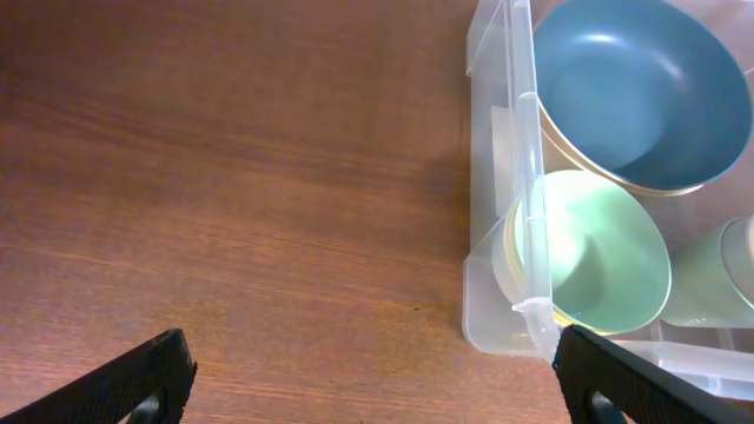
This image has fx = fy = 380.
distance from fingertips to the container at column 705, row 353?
Around 21.5 cm to the container at column 705, row 353.
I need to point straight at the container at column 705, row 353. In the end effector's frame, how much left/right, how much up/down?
Move 17.9 cm to the right and 8.7 cm down.
